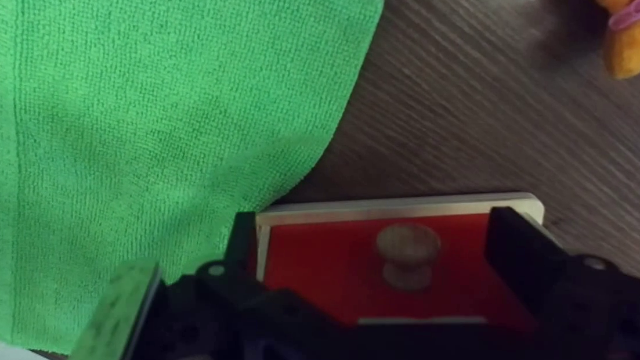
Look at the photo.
(1) Camera distance of the surface at (183, 114)?
Solution: 7.7 in
(2) depth of the surface at (98, 41)
Solution: 7.3 in
(3) Locate a round wooden knob and estimate the distance from the camera (inches).
Solution: (408, 248), 7.0 in
